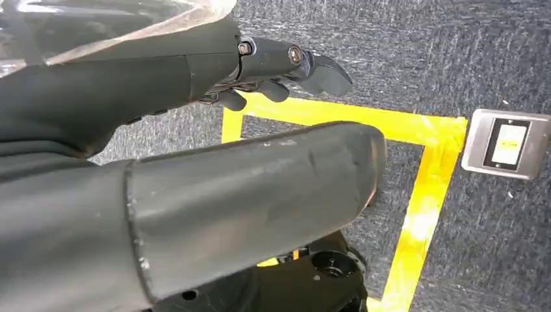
**Question:** Quick sanity check: the spot at (430,37) more than 1000 mm out from the camera? True or false?
**Answer:** false

**Question:** hey which is further back, the spot at (408,52) or the spot at (230,126)
**Answer:** the spot at (230,126)

**Question:** i need the depth for the spot at (441,168)
**Answer:** around 578 mm

